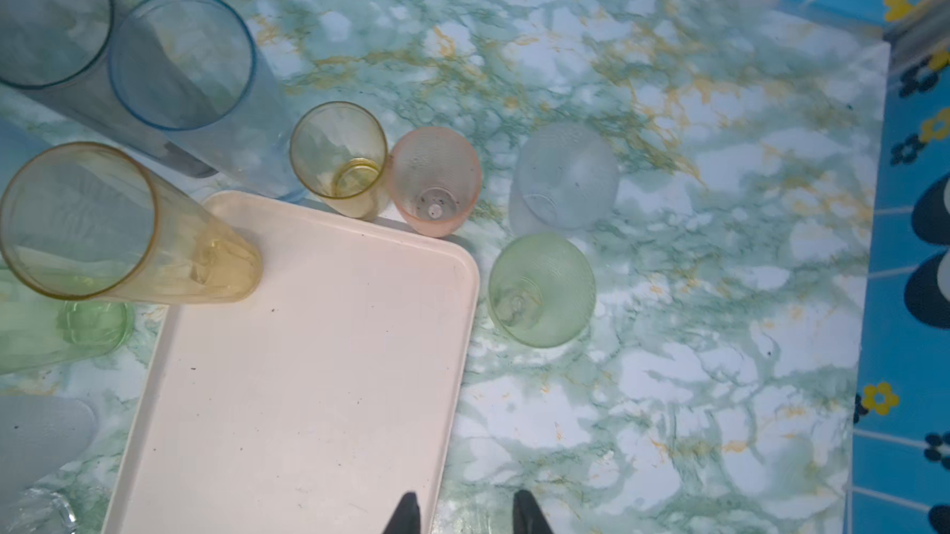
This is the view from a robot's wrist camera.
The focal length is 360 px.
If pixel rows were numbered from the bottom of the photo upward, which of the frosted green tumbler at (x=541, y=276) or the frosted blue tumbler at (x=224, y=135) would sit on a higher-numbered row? The frosted blue tumbler
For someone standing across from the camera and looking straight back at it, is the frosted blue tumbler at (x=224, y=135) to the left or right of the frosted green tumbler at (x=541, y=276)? Right
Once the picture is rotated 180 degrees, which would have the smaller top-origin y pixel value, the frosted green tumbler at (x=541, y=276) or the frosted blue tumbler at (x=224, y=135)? The frosted green tumbler
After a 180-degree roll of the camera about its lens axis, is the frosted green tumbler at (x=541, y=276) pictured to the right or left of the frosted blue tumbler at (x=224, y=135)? Left
